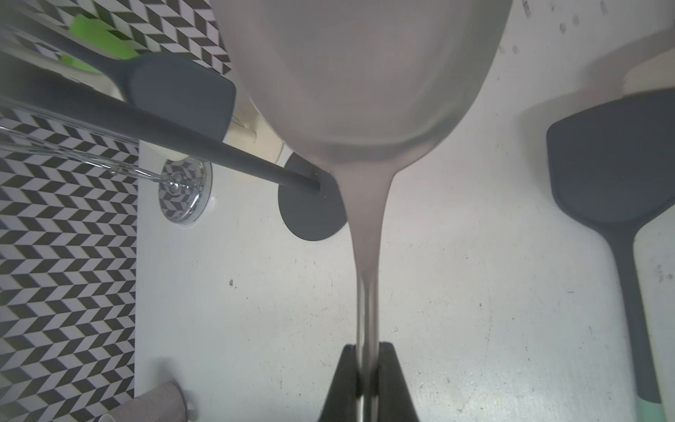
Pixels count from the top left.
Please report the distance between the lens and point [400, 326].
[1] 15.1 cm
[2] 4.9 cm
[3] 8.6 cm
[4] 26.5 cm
4

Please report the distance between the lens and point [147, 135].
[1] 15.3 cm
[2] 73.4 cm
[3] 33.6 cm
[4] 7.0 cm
1

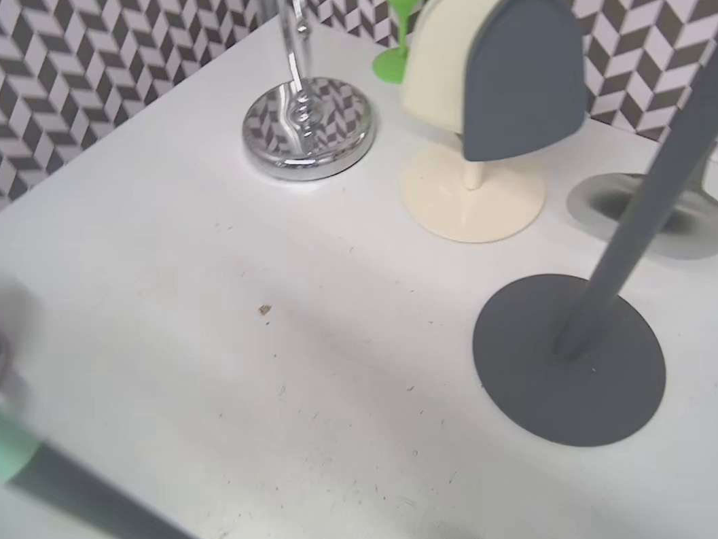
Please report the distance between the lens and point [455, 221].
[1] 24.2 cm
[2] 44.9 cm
2

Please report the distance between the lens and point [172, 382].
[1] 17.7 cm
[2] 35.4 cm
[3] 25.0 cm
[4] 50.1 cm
2

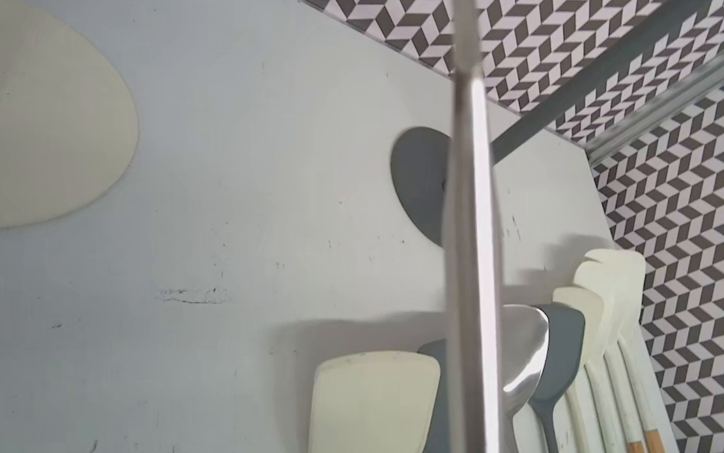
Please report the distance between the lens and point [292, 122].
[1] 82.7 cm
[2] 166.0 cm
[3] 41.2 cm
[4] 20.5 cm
3

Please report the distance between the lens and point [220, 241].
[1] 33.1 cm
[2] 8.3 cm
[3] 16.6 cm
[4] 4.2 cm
1

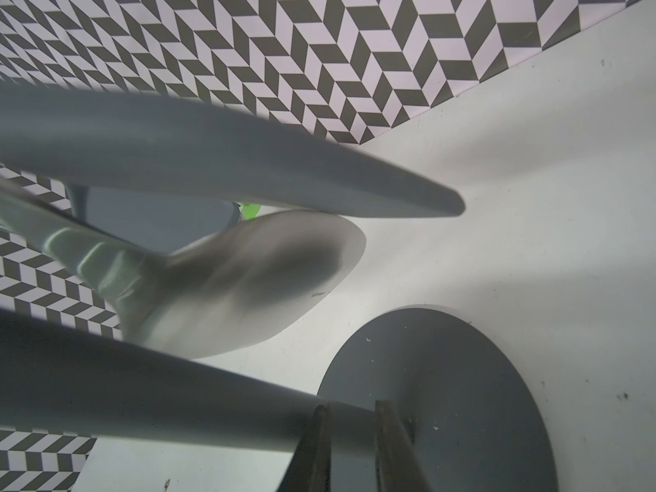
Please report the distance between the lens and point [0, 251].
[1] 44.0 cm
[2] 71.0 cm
1

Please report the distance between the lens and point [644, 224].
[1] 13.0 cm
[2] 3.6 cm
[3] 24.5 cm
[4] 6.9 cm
1

